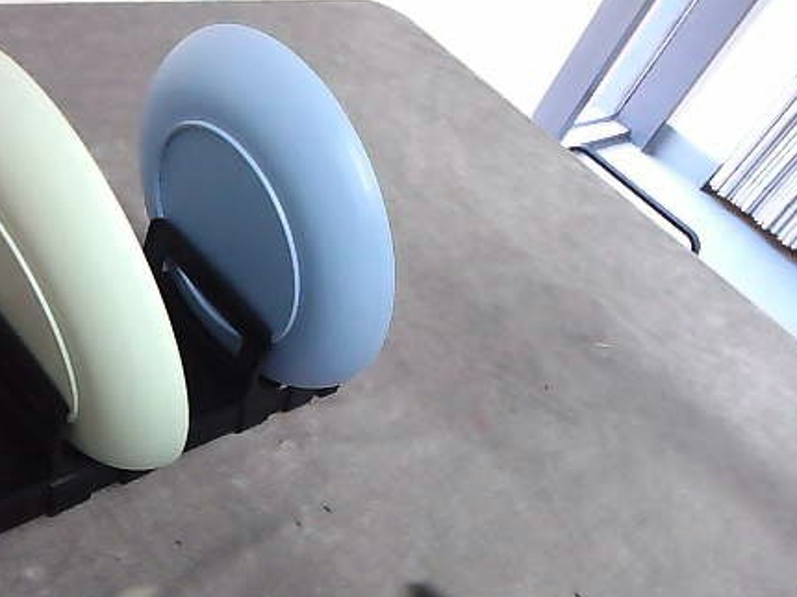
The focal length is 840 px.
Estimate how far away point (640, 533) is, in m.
0.577
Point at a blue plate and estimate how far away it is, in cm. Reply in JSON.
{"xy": [254, 160], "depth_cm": 38.2}
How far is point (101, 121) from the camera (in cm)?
66.9
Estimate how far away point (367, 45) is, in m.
0.963
